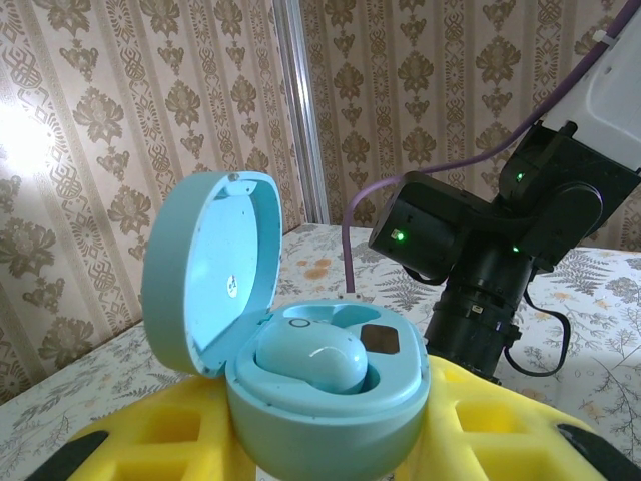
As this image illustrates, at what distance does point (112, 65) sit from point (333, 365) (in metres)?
0.612

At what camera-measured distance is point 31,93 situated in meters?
0.460

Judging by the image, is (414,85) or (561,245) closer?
(561,245)

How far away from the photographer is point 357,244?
2.467 ft

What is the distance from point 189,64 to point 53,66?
0.685ft

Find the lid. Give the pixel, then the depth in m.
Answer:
(205, 271), 0.081 m

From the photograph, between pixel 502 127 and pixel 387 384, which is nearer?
pixel 387 384

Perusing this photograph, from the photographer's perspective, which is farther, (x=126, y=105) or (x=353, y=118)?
(x=353, y=118)

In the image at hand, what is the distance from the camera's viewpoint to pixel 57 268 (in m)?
0.499

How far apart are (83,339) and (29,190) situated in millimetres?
208

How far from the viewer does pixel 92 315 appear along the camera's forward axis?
0.541 metres

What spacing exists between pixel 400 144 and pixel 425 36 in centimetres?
19.5

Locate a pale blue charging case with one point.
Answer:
(331, 401)

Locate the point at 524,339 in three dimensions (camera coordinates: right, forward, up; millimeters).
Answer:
(223, 431, -109)

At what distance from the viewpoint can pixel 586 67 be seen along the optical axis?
0.260 m

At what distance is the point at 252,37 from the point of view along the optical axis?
0.741 metres

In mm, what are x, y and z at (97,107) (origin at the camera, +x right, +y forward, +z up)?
(-306, 523, 181)

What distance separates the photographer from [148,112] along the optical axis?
0.584 metres

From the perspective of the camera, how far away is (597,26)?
55.1 centimetres
